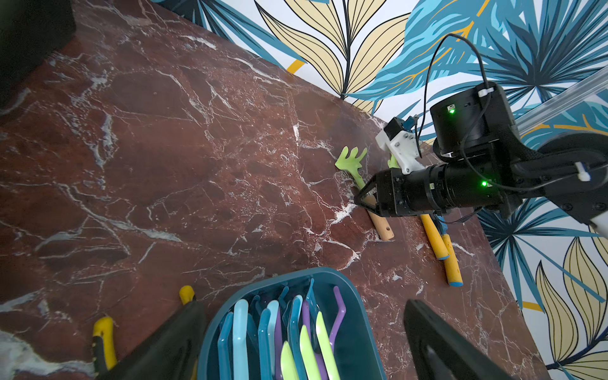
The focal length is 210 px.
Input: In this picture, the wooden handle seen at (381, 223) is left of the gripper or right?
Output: right
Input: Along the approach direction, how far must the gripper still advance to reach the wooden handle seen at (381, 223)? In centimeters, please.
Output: approximately 25.3 centimeters
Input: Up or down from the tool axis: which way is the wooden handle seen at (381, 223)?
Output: down
